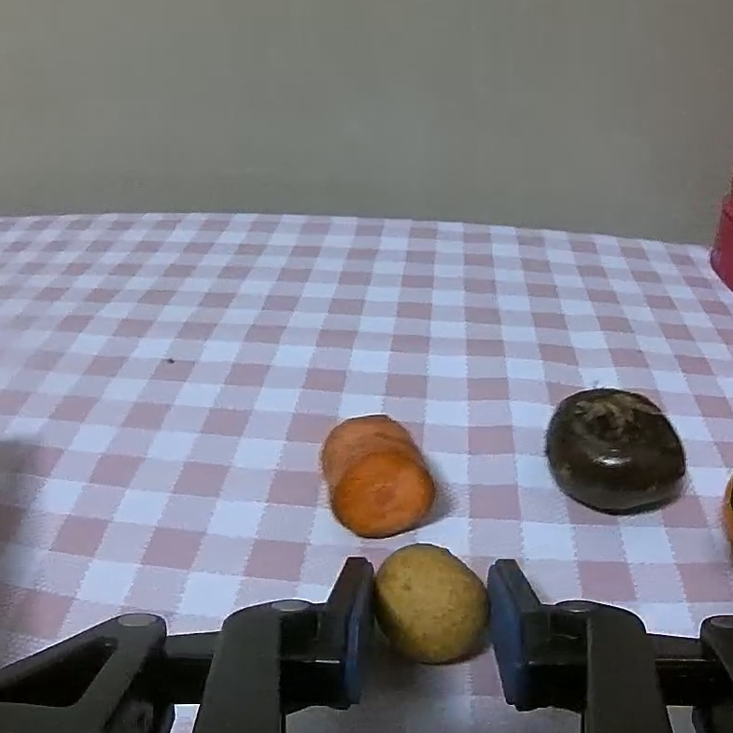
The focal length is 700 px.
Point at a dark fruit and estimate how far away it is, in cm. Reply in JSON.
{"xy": [616, 456], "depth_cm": 19.3}
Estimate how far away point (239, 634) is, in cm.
9.2
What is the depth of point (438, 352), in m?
0.274
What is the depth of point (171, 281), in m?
0.316
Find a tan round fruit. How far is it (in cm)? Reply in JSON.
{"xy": [429, 599], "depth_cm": 13.6}
